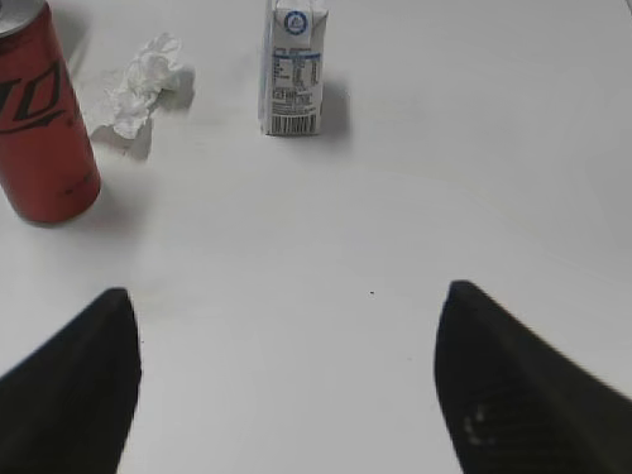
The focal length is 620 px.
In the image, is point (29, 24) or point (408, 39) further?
point (408, 39)

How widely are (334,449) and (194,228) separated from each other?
0.155 m

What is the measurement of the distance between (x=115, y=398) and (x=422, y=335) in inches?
10.45

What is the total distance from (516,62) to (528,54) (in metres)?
0.017

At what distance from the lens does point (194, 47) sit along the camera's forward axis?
0.483 m

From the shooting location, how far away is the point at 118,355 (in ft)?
0.352

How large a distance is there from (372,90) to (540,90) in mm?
132

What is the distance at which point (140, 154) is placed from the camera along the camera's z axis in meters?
0.414

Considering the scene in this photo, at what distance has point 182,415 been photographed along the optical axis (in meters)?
0.315

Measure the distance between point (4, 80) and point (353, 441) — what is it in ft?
0.791

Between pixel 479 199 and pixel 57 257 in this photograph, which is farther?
pixel 479 199

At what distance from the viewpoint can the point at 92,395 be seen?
0.096 metres

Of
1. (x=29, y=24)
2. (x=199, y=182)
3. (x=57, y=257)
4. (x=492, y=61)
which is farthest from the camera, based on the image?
(x=492, y=61)

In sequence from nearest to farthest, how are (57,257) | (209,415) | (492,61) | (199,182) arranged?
1. (209,415)
2. (57,257)
3. (199,182)
4. (492,61)

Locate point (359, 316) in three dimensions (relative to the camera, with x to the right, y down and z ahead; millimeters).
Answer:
(25, 45, 357)

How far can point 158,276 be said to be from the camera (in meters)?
0.361

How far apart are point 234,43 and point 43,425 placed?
1.476 feet

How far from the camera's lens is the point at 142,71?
421 mm

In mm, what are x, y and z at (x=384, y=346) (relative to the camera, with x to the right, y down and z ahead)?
(38, 60, 347)

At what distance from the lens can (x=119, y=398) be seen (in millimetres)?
109

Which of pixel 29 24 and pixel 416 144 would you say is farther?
pixel 416 144

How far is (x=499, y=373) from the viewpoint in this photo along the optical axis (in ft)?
0.306

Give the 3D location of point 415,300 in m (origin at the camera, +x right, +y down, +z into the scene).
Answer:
(0.058, 0.037, 0.366)
